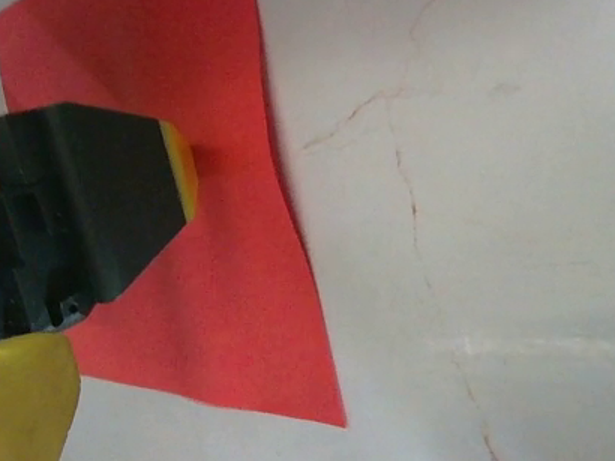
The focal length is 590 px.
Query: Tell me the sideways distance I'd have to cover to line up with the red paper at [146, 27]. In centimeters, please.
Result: 8.7cm left
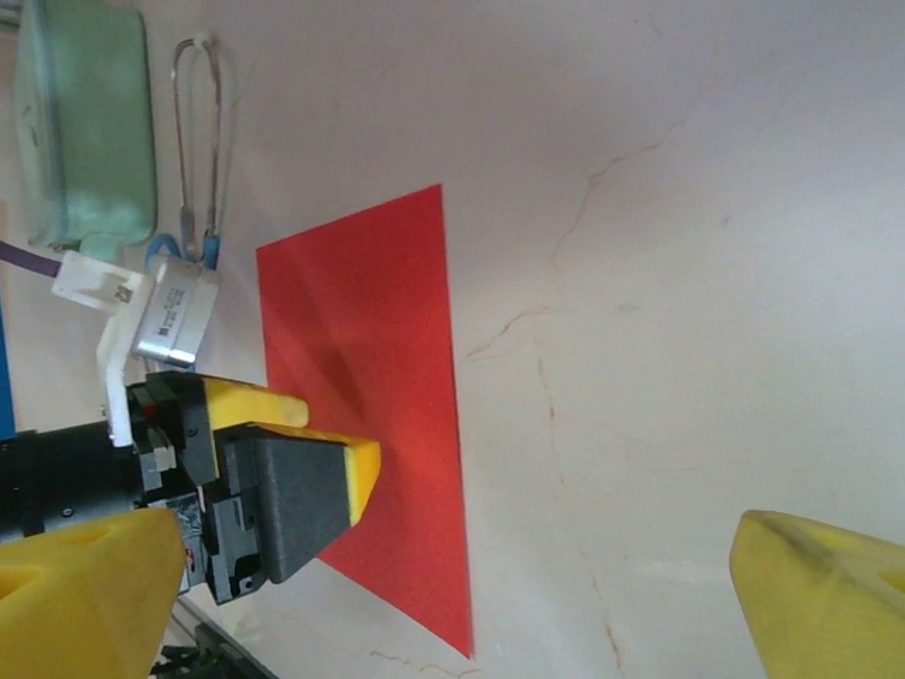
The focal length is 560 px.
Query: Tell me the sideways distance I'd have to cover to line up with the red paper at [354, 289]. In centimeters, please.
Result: 5.1cm left
